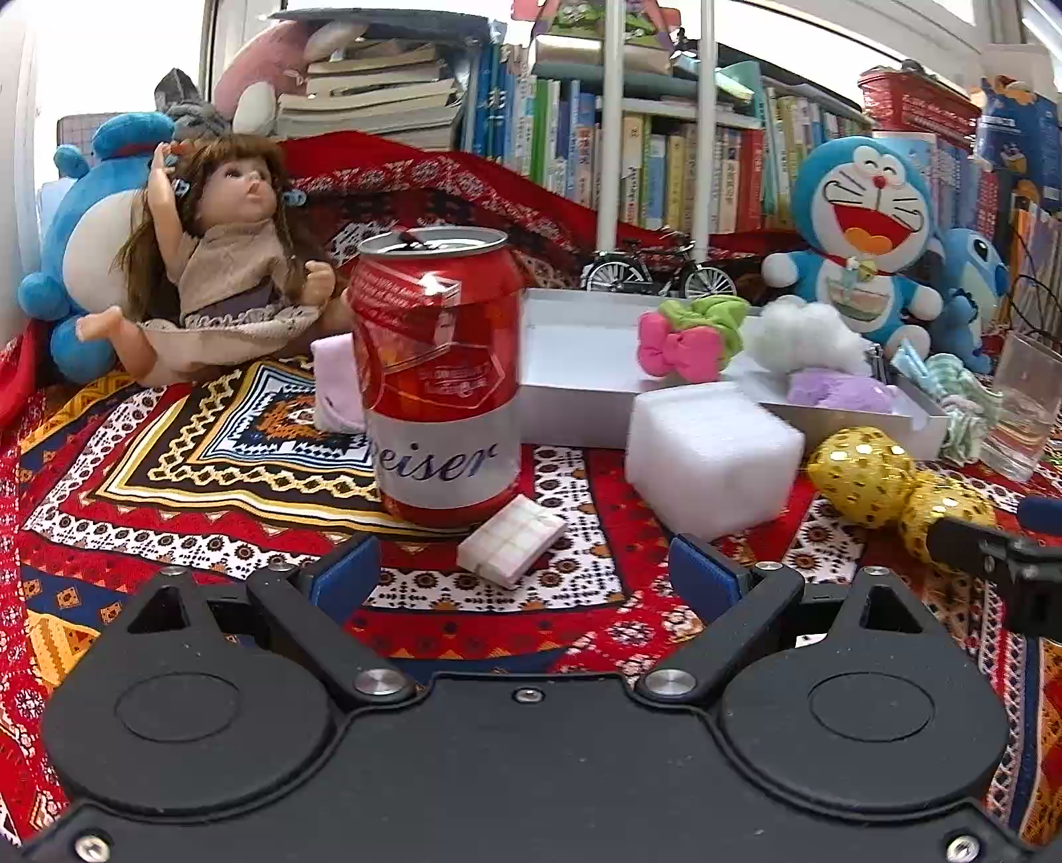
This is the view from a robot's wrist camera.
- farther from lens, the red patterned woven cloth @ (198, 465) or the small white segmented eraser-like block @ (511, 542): The red patterned woven cloth
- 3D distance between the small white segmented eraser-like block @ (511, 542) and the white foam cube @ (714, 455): 3.4 inches
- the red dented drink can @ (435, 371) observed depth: 6.5 inches
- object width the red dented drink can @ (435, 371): 2.3 inches
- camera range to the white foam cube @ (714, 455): 7.2 inches
